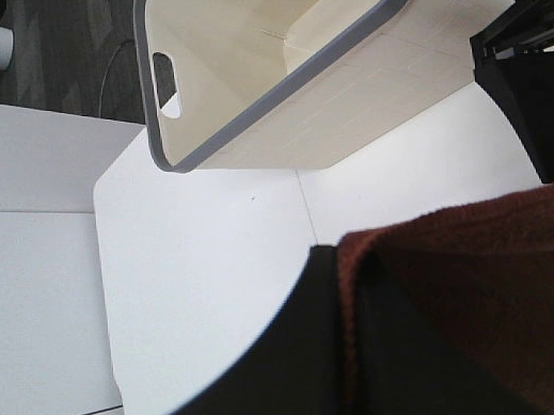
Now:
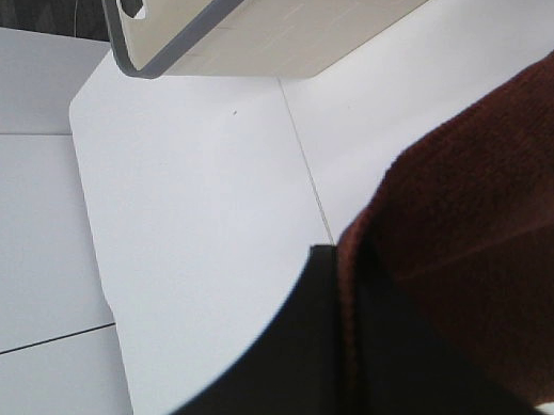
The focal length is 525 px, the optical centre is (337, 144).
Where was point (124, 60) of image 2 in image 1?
[159, 155]
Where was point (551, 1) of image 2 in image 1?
hidden
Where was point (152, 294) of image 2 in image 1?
[162, 377]
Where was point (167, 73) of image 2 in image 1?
[198, 167]
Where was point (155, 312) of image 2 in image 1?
[164, 395]
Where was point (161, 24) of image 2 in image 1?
[194, 121]
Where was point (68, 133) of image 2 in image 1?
[91, 212]
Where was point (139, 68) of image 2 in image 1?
[173, 164]
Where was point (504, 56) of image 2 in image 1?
[501, 158]
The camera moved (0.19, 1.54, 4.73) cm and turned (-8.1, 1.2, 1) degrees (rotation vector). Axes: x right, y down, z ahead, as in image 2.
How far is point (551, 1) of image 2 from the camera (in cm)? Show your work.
Same point in image 1: hidden, so can't triangulate
Depth ≈ 42.4 cm
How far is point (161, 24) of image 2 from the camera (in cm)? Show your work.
Same point in image 1: (194, 121)
Lens distortion: small
Corrected for the turn = (194, 121) rotated by (8.1, -1.2, -1) degrees = (179, 48)
Parallax in y = 48 − 24 = 24 px
Pixels from centre = 48 − 144 = -96 px
Depth = (focal length × move down − pixels from centre × move ahead) / parallax = (525 × 1.54 − (-96) × 4.73) / 24 = (808.5 − (-454.08)) / 24 = 1262.58 / 24 = 52.6 cm
